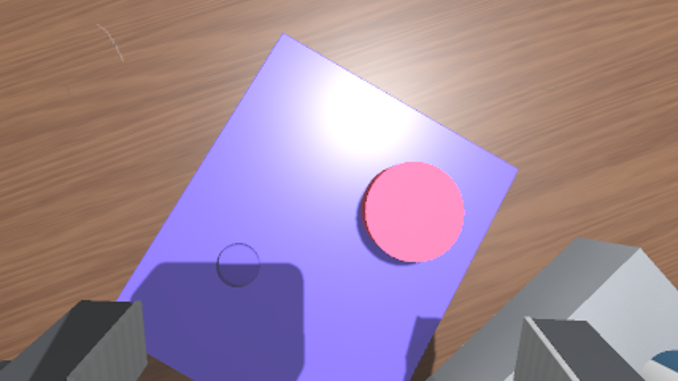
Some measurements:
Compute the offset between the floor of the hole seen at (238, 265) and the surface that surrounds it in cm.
0.4 cm
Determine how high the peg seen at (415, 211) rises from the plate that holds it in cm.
1.4 cm
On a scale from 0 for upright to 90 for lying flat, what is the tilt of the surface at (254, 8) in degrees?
90°
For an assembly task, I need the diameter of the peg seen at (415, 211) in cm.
3.9 cm
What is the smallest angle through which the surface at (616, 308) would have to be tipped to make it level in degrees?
0°
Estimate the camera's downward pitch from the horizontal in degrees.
86°
